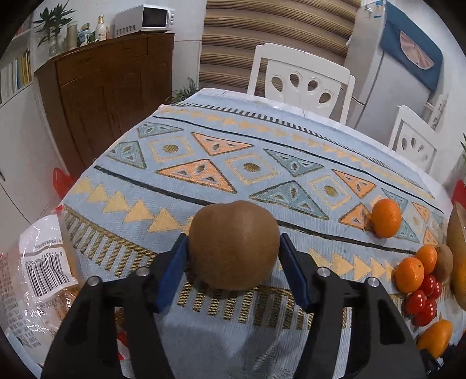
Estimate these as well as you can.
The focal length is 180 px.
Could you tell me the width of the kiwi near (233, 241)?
5.4 centimetres.
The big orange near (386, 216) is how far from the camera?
14.0 centimetres.
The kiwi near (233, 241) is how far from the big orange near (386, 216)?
17.0 centimetres.
